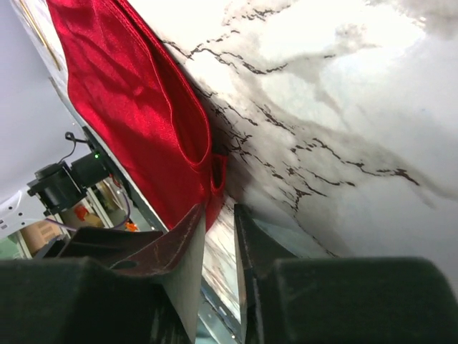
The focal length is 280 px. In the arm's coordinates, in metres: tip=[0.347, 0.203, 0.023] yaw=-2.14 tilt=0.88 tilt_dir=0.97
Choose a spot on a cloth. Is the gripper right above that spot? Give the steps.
Cloth: pixel (129, 89)
Where the gripper would land: (233, 201)
Error right in the picture ≈ -0.102 m
Error up in the picture ≈ 0.022 m
Picture right, in the arm's axes = (cos(yaw), sin(yaw)) = (cos(-2.14), sin(-2.14)) = (-0.539, -0.842)
Picture up, in the arm's axes = (-sin(yaw), cos(yaw)) = (0.842, -0.539)
Move = error right × picture right + error up × picture up = -0.102 × (-0.539, -0.842) + 0.022 × (0.842, -0.539) = (0.074, 0.074) m
New position = tip + move = (0.347, 0.203) + (0.074, 0.074) = (0.421, 0.277) m
Length of the move = √(0.074² + 0.074²) = 0.105 m
Lined up (within 0.02 m)? 0.105 ≥ 0.02, so no
